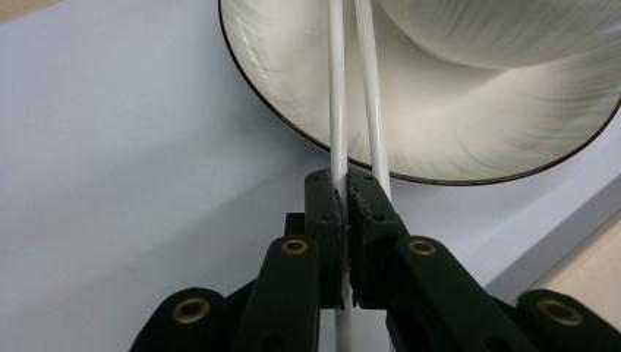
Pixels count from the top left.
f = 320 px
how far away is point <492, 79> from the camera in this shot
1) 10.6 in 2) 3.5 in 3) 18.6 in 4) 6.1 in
4)
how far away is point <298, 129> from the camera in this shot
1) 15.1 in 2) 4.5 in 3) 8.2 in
2)
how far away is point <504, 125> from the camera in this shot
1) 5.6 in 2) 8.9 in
1)
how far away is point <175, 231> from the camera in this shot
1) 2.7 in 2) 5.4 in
2)
